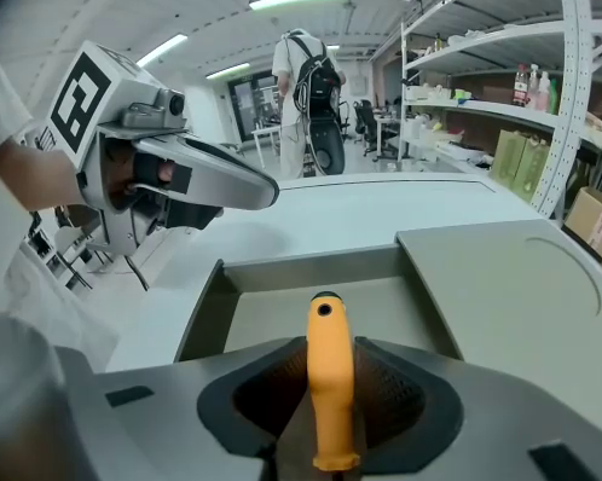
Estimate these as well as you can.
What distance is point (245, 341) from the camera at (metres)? 0.121
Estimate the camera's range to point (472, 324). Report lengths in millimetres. 56
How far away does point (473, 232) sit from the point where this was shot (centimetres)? 10.2
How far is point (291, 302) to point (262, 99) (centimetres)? 717.1
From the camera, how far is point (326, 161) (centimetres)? 127.7
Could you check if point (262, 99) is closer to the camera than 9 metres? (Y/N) Y.
